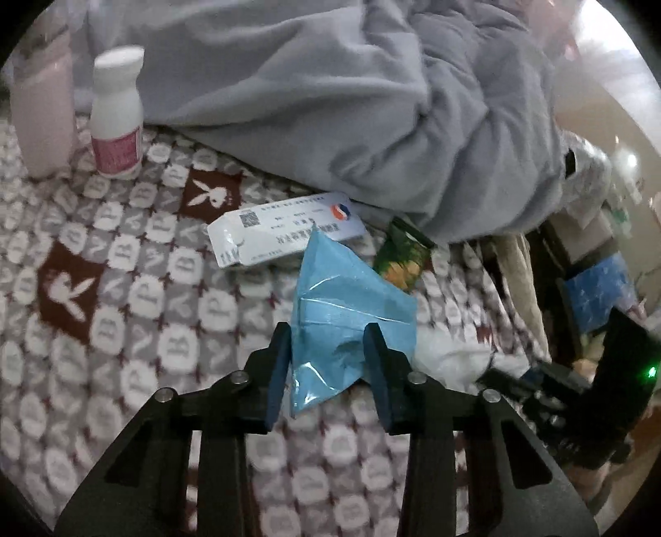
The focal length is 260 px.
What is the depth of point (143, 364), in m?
0.11
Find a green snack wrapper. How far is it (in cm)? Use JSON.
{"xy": [402, 259], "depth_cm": 20.5}
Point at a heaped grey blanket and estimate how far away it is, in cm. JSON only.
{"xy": [330, 103], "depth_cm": 15.2}
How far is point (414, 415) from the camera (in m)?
0.06
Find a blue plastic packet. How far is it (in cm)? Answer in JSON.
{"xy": [347, 297], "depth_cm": 12.2}
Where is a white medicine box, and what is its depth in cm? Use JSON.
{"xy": [286, 236], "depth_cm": 18.0}
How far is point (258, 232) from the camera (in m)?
0.17
